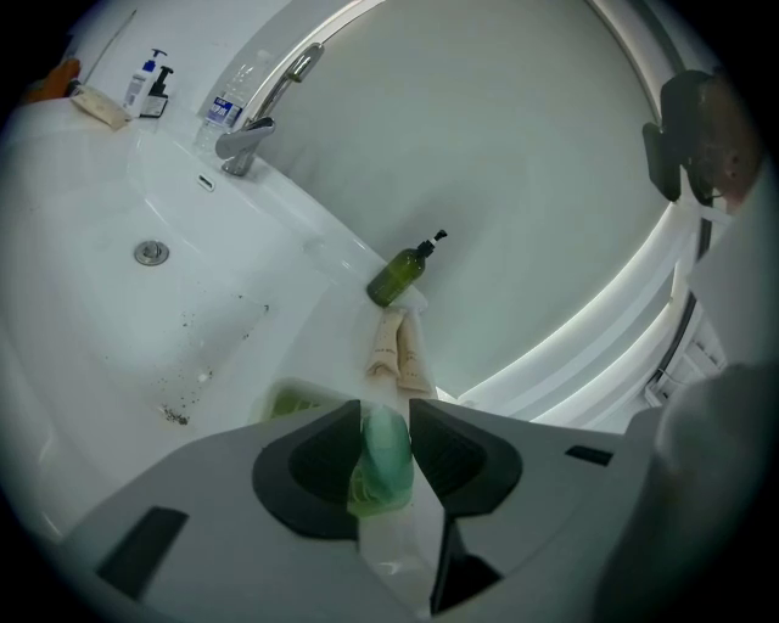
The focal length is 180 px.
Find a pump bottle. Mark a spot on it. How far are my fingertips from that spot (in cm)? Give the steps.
Where the fingertips would meet: pixel (400, 395), depth ≈ 11.0 cm
Pump bottle: pixel (397, 276), depth ≈ 33.2 cm
Forward = object depth - fingertip depth = 33.2 - 11.0 = 22.2 cm
Right of the fingertips ≈ 1.0 cm
Down from the fingertips ≈ -11.6 cm
Total distance = sqrt(forward^2 + right^2 + down^2) = sqrt(22.2^2 + 1.0^2 + (-11.6)^2) = 25.1 cm
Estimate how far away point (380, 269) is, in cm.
38.9
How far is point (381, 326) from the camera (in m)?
0.299
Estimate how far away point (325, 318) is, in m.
0.234
